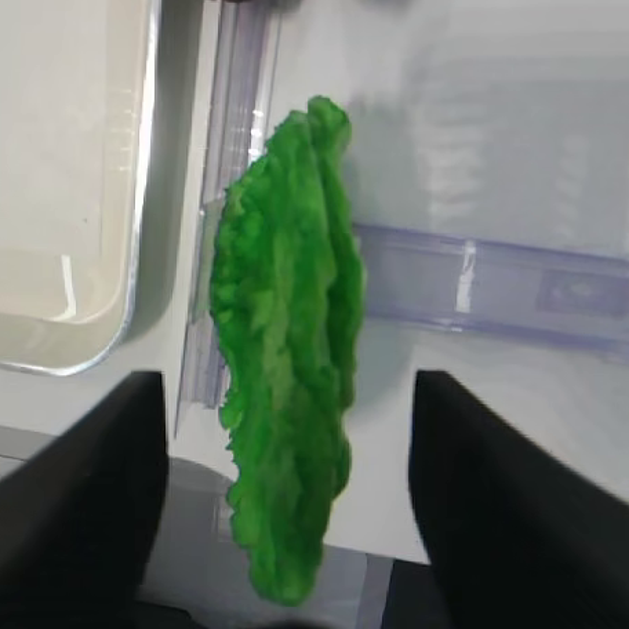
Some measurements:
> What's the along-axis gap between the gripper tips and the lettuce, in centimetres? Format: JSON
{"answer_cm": 3.9}
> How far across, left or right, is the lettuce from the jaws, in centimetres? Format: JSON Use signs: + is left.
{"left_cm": -0.1}
